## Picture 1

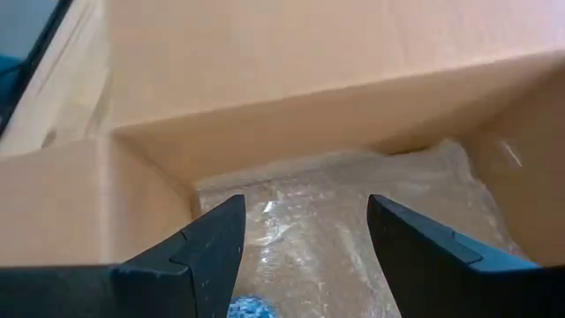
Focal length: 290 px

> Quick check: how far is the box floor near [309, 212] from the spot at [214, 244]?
About 23.7cm.
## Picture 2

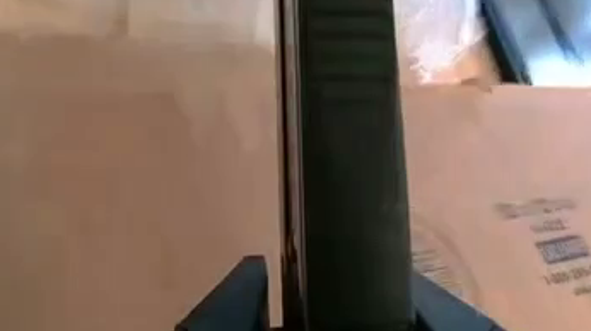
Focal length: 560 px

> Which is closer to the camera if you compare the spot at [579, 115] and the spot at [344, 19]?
The spot at [344, 19].
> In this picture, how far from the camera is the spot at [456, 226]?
About 19.3cm.
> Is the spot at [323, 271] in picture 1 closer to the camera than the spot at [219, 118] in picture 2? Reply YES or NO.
NO.
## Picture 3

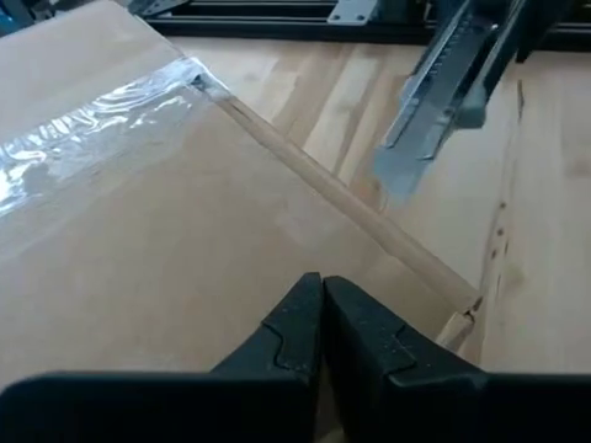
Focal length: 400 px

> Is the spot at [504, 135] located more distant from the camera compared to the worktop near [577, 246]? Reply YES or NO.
YES.
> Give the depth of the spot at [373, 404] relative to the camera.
About 6.5cm.
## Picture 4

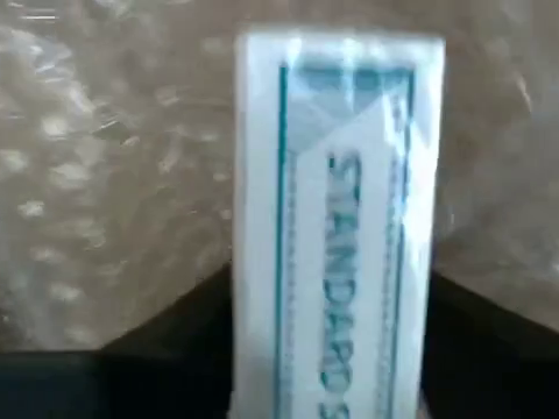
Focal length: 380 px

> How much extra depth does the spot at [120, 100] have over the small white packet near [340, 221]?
About 4.2cm.
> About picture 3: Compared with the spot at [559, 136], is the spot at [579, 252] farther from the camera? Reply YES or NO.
NO.
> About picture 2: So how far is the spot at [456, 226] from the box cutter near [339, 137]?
About 12.8cm.
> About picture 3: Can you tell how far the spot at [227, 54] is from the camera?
About 40.8cm.
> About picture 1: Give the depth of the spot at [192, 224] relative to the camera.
About 7.8cm.
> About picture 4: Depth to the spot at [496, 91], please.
About 10.6cm.
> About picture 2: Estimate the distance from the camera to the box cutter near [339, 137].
About 7.8cm.
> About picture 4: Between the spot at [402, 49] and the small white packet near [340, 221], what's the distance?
About 3.0cm.
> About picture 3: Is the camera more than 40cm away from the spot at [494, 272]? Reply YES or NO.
NO.
